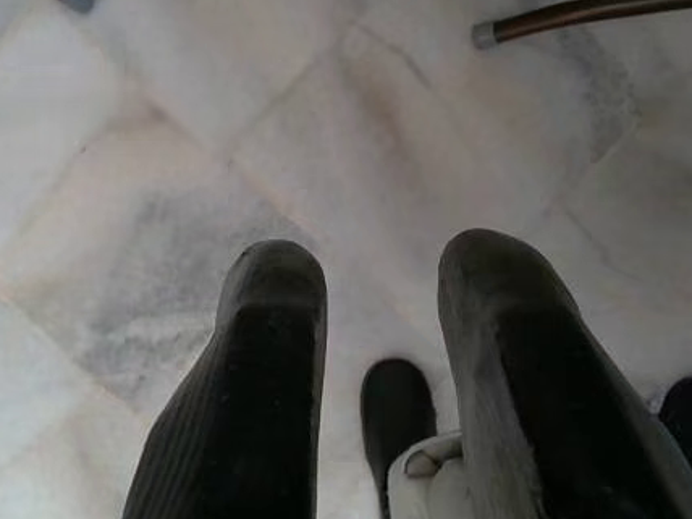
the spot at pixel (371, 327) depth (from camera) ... 66 cm
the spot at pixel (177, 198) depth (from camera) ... 66 cm
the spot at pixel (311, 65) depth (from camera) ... 67 cm
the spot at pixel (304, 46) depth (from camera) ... 67 cm
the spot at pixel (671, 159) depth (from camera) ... 67 cm
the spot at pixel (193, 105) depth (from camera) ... 67 cm
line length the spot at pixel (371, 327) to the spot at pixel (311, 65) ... 27 cm
